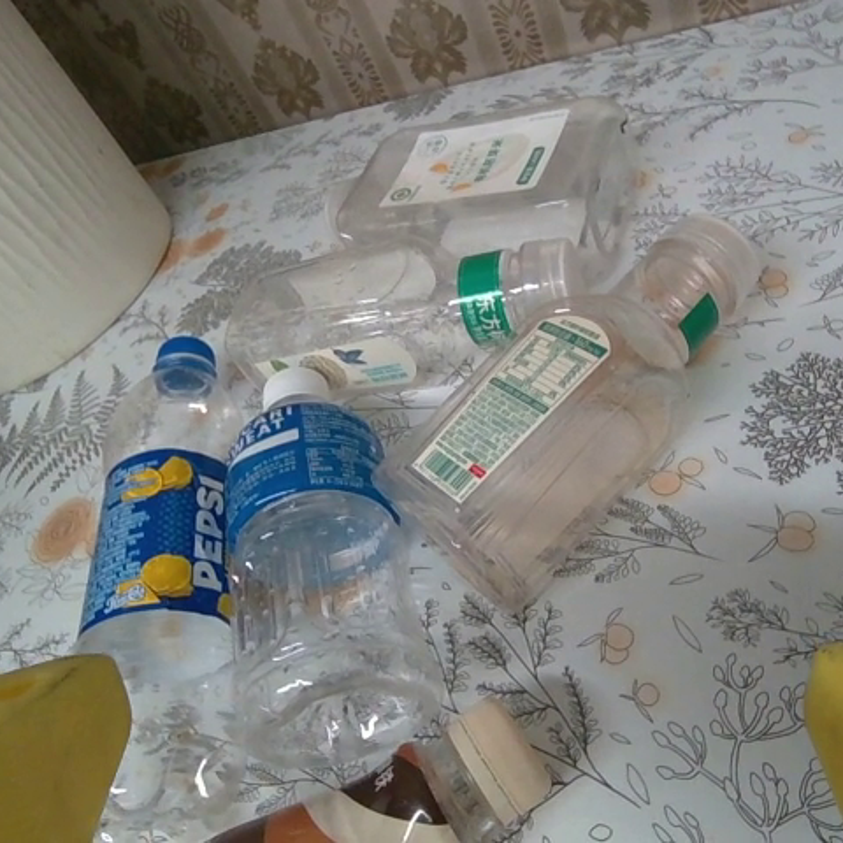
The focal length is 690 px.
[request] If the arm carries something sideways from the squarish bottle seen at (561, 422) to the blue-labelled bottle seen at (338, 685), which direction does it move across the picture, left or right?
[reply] left
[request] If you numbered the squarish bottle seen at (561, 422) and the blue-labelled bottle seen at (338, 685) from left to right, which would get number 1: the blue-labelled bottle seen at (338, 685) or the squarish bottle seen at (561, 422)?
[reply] the blue-labelled bottle
